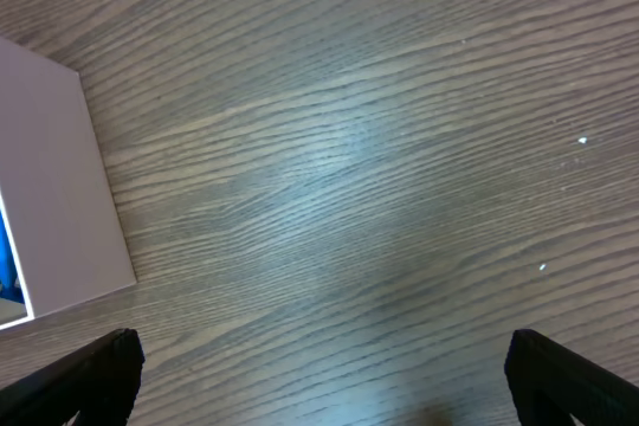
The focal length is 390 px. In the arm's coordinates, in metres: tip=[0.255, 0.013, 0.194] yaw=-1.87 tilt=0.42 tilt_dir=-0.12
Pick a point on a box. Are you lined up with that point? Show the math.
Box: at (12, 94)
Going straight down, the gripper lands at: (340, 251)
Error right in the image: about -0.212 m
Error up in the image: about 0.106 m
Image right, in the arm's axes = (cos(yaw), sin(yaw)) = (cos(-1.87), sin(-1.87)) = (-0.295, -0.956)
Image up, in the arm's axes = (-sin(yaw), cos(yaw)) = (0.956, -0.295)
Move = error right * image right + error up * image up = -0.212 * (-0.295, -0.956) + 0.106 * (0.956, -0.295) = (0.164, 0.171) m
New position = tip + move = (0.255, 0.013) + (0.164, 0.171) = (0.419, 0.184) m
Distance to move = sqrt(0.164^2 + 0.171^2) = 0.237 m
Lined up (within 0.02 m)? 0.237 >= 0.02, so no
